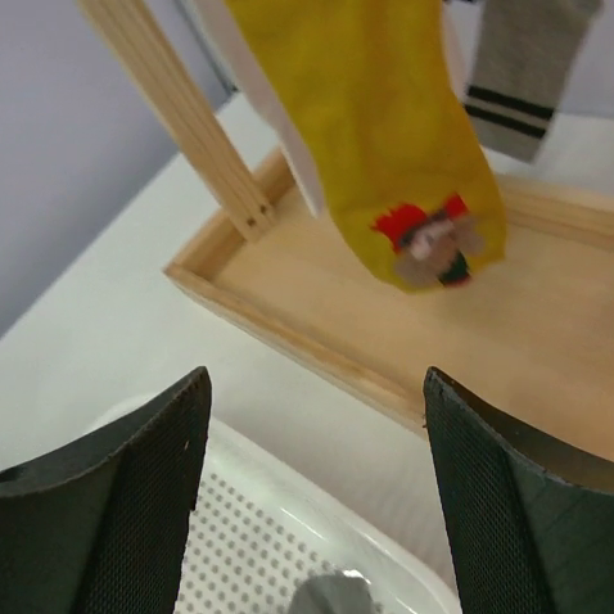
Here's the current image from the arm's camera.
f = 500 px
If we keep only the pixel columns to the left of the yellow sock at (353, 67)'s center, is the grey sock at (531, 37)'s center kept?
Answer:
no
If a line-scan sensor read this frame column by column starting from the left edge, which would it capture first, the yellow sock at (353, 67) or the grey sock at (531, 37)?
Answer:
the yellow sock
At a constant speed, which of the grey sock at (531, 37) or the yellow sock at (353, 67) would the camera reach sooner if heading straight for it?
Answer:
the yellow sock
